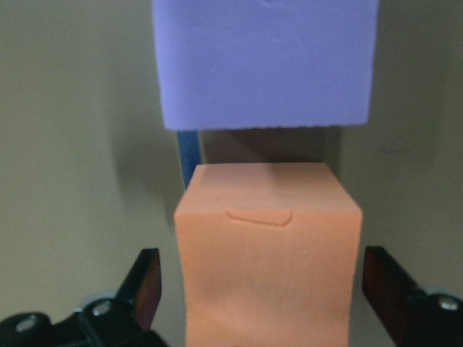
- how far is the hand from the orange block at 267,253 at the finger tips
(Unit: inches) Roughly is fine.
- approx. 2in
